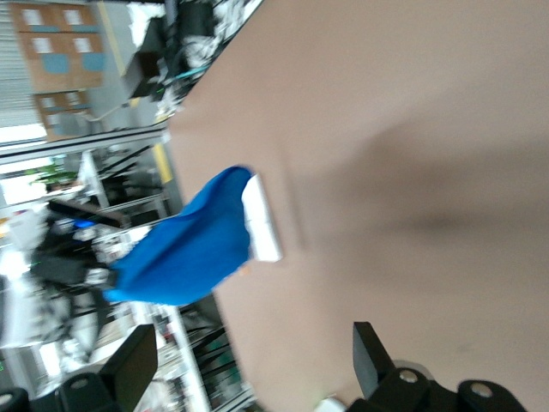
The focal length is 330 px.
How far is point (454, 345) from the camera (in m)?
0.51
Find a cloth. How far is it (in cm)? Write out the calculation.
Pixel: (193, 249)
Edges: (166, 220), (218, 282)
Apparent size = √((218 - 166)² + (282 - 220)²) = 81 px
Actual size ≈ 10.8 cm
Distance = focal length · actual size / apparent size = 330 · 10.8 / 81 = 44.0 cm
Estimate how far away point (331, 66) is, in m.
0.56
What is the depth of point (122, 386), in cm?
11.6
